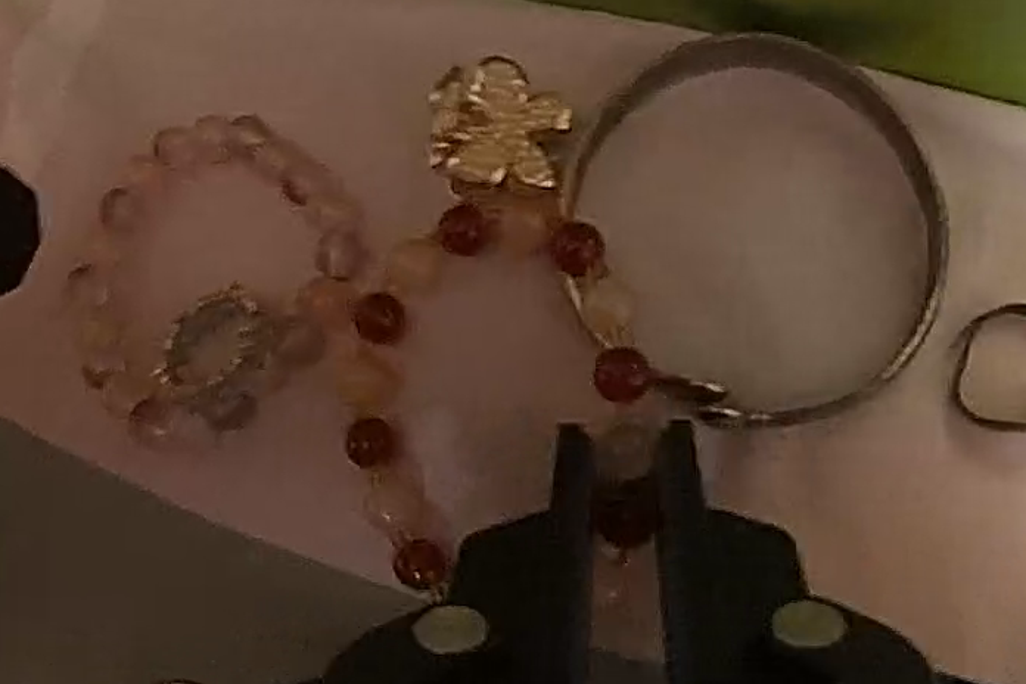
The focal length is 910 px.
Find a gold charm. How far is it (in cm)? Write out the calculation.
Position in the image: (491, 121)
Edges: (433, 119), (571, 127)
Size in the image = sqrt((571 - 433)^2 + (127 - 119)^2) = 138 px
Physical size: about 2.1 cm
Distance from the camera = focal length * physical size / size in the image = 910 * 2.1 / 138 = 13.8 cm
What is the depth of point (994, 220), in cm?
13.5
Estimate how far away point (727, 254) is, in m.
0.137
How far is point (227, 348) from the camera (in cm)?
13.5
